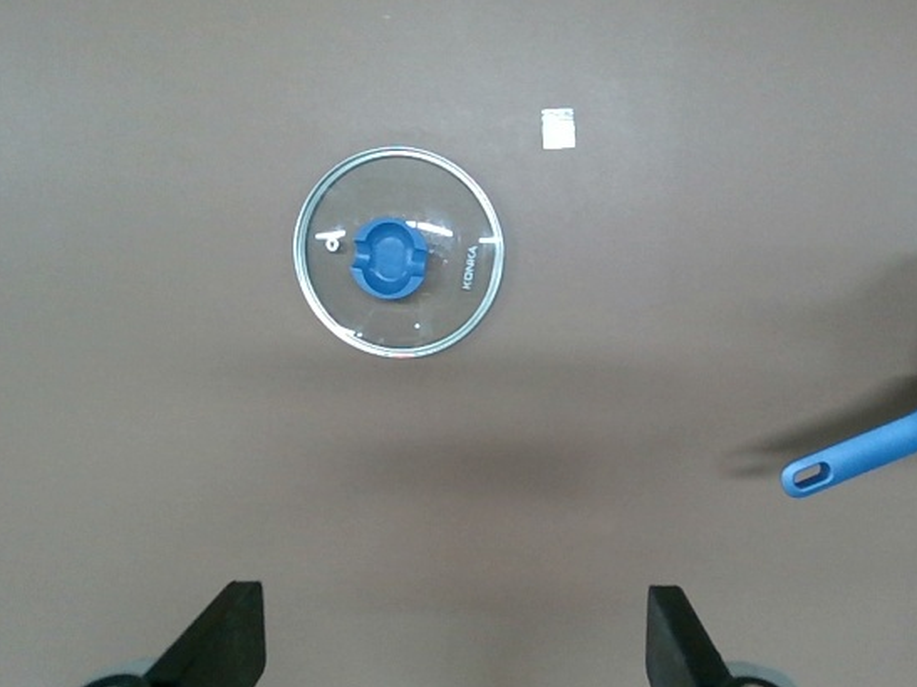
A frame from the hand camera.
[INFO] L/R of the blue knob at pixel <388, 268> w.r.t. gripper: left
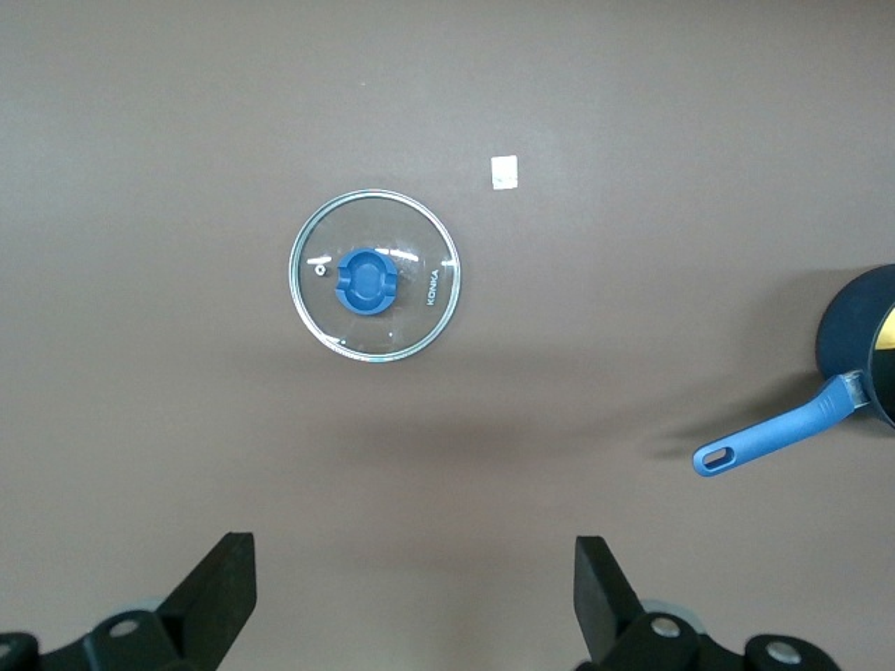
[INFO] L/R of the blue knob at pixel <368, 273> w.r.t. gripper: left
